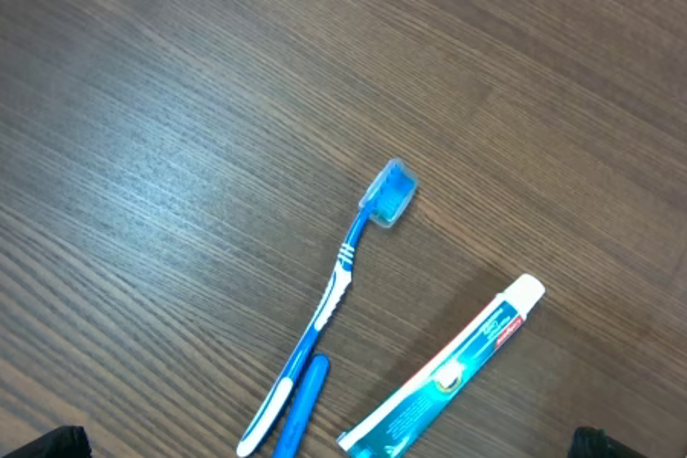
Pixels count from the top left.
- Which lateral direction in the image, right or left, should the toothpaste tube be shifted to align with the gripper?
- Left
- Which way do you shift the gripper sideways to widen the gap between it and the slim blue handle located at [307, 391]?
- Right
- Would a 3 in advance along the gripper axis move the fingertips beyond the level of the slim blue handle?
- No
